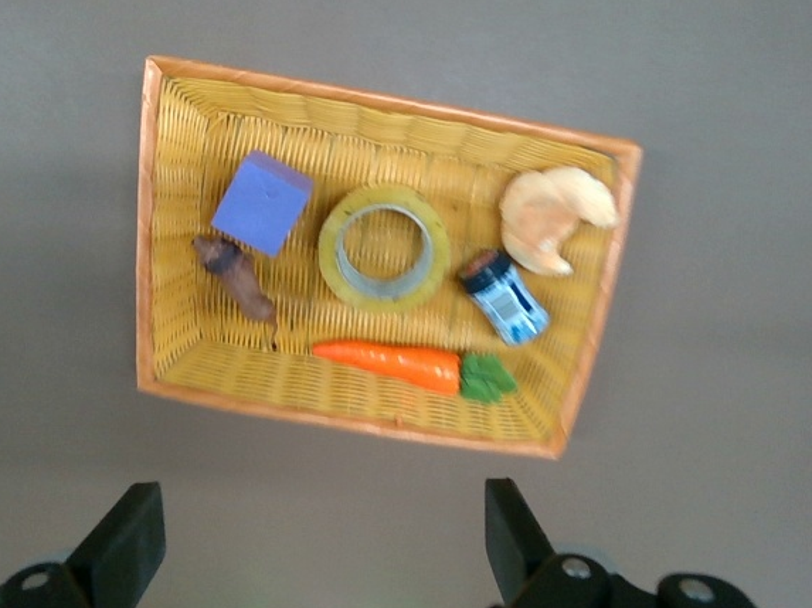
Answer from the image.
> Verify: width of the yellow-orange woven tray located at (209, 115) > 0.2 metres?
yes
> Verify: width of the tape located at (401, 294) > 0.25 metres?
no
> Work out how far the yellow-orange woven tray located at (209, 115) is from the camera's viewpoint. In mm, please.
Measured from the camera, the yellow-orange woven tray located at (209, 115) is 473 millimetres away.
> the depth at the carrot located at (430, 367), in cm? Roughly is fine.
The camera sees the carrot located at (430, 367) at a depth of 52 centimetres.
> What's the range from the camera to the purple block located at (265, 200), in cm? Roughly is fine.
The camera sees the purple block located at (265, 200) at a depth of 44 centimetres.
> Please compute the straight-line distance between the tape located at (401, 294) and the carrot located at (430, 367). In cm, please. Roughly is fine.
The distance of the tape located at (401, 294) from the carrot located at (430, 367) is about 8 centimetres.
